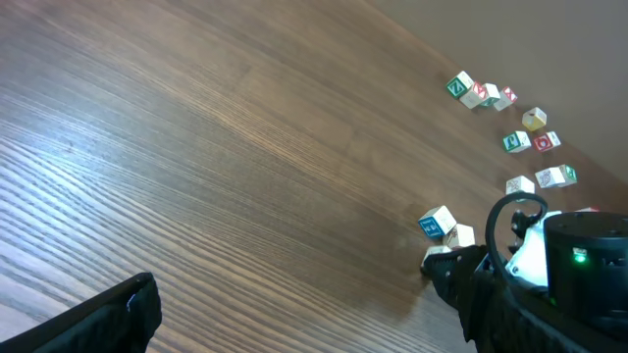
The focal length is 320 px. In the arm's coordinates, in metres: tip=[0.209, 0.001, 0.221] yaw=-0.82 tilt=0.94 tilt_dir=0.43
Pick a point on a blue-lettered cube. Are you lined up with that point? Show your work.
Blue-lettered cube: pixel (437, 222)
Where the gripper would land if lowered vertically: (212, 307)
Offset right in the picture ≈ 0.258 m
Offset up in the picture ≈ 0.105 m
Picture right, in the arm's axes = (cos(yaw), sin(yaw)) = (cos(-0.82), sin(-0.82)) = (0.682, -0.731)
Picture up, in the arm's axes = (-sin(yaw), cos(yaw)) = (0.731, 0.682)
Move = offset right · picture right + offset up · picture up = 0.258 · (0.682, -0.731) + 0.105 · (0.731, 0.682) = (0.253, -0.117) m
Goal = tip + move = (0.209, 0.001) + (0.253, -0.117) = (0.462, -0.116) m
Distance to move = √(0.253² + (-0.117)²) = 0.279 m
Lined up (within 0.02 m)? 0.279 ≥ 0.02, so no
